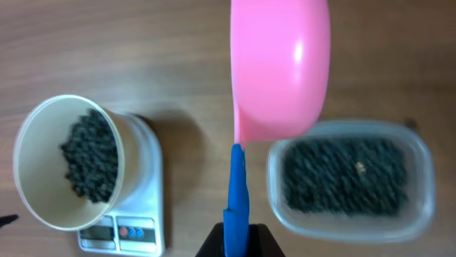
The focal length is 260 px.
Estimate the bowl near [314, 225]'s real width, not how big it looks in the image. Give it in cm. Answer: 16.5 cm.
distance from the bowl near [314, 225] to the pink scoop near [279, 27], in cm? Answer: 23.1 cm.
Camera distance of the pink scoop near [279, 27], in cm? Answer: 10.4 cm.
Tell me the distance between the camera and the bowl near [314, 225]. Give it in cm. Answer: 27.8 cm.
